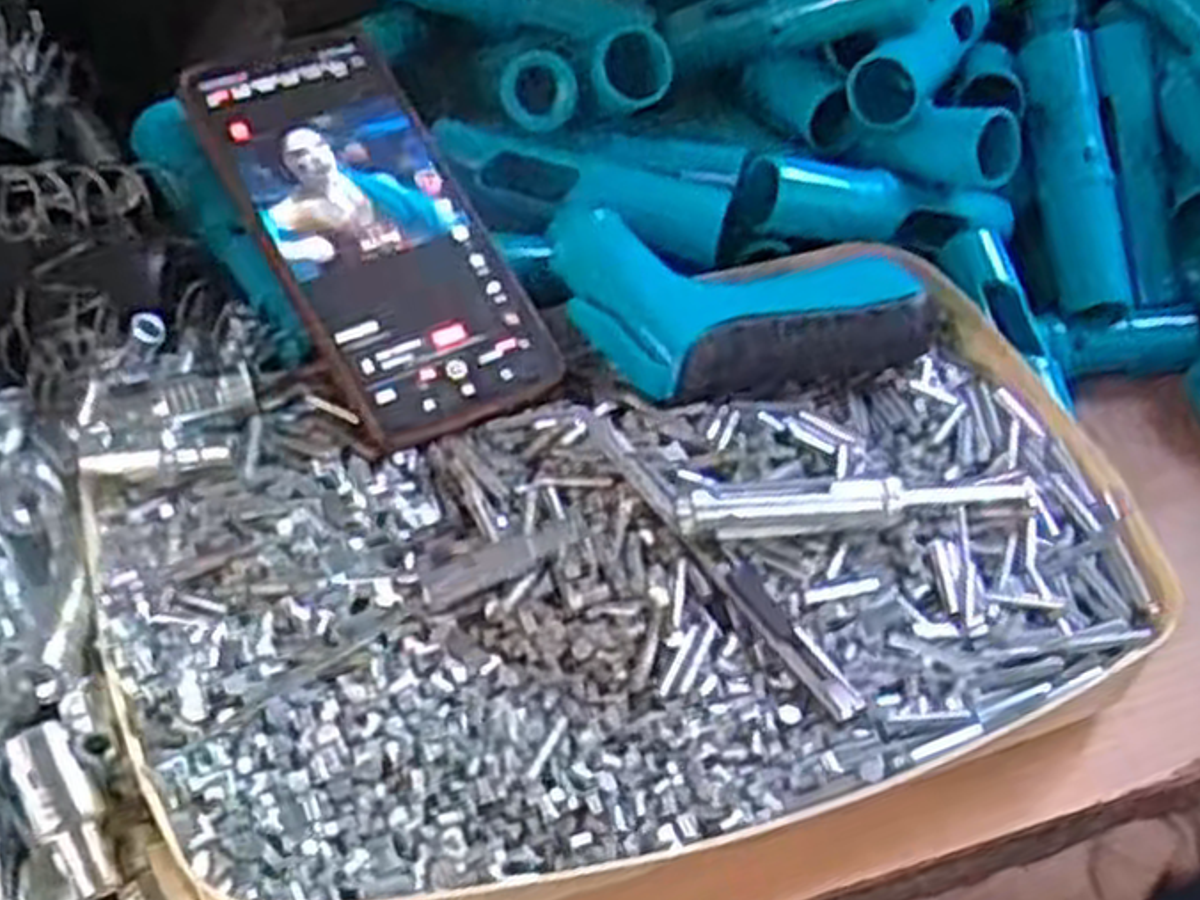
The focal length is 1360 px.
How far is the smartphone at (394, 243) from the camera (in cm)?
49.6
